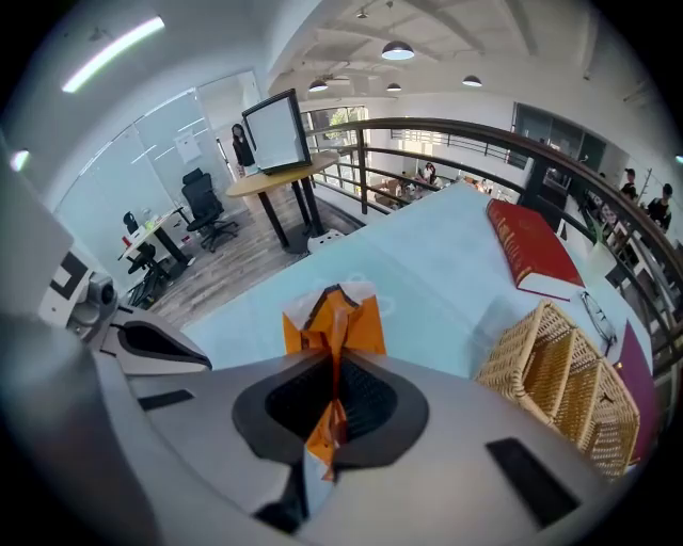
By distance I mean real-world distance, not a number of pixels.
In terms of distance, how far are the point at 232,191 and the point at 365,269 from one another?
4.118 ft

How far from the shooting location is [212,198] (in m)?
1.824

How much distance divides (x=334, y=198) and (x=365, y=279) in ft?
6.714

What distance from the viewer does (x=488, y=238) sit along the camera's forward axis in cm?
29.1

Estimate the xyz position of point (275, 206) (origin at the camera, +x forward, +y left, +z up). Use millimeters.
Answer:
(2511, 1082, 1073)

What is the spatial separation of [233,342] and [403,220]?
1.461ft

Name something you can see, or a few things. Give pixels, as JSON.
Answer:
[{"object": "woven wicker holder", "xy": [522, 358]}]

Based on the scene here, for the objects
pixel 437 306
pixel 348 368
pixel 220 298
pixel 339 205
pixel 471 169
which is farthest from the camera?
pixel 339 205

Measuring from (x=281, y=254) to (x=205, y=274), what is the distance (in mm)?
1053

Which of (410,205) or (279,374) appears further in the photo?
(410,205)

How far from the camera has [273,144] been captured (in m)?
0.806

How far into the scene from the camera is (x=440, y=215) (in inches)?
14.48

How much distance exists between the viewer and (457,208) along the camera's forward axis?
38.3 centimetres

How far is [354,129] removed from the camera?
1.127 metres

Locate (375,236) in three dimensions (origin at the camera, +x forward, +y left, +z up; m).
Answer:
(0.350, -0.078, 0.075)

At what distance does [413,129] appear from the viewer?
73.0 centimetres

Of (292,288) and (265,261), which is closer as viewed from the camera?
(292,288)

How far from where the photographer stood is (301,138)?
757 millimetres
